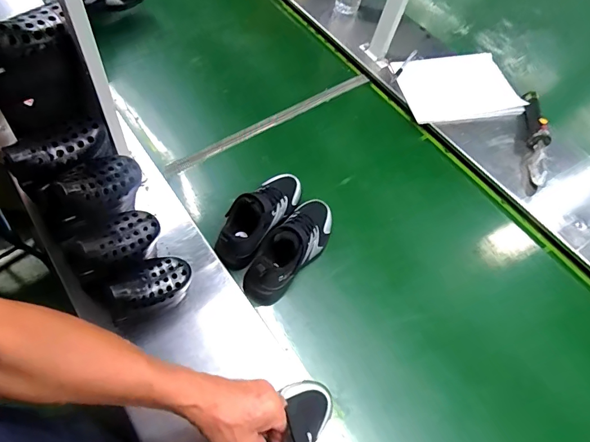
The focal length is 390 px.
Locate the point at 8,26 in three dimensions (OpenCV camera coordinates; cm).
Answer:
(-35.4, -24.0, 45.0)

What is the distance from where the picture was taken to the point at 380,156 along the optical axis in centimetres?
88.1

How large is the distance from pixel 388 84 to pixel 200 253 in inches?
24.44

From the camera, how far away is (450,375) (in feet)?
2.14

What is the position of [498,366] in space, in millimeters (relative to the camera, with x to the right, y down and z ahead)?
(323, 234, 666)

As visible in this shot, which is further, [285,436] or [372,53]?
[372,53]

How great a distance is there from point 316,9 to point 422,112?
3.088 ft

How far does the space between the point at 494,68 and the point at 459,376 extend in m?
0.73

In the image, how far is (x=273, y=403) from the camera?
0.42 m

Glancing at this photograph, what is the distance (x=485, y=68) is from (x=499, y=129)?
0.608 ft

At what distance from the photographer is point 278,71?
996mm

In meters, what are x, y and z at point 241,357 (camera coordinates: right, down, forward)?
(-0.086, 0.214, 0.607)

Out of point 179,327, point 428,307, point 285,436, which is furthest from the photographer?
point 428,307

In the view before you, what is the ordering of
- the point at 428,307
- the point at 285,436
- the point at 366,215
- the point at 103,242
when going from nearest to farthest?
the point at 285,436, the point at 103,242, the point at 428,307, the point at 366,215

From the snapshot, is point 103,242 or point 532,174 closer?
point 103,242

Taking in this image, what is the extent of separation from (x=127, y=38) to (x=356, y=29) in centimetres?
59.6

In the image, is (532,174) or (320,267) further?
(532,174)

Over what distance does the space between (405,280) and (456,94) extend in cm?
48.1

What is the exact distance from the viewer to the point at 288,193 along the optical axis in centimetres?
73.7

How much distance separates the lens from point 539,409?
0.64 meters

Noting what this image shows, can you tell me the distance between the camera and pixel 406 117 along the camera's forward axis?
3.050 ft

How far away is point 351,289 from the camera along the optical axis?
0.71 m

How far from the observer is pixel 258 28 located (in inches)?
41.35
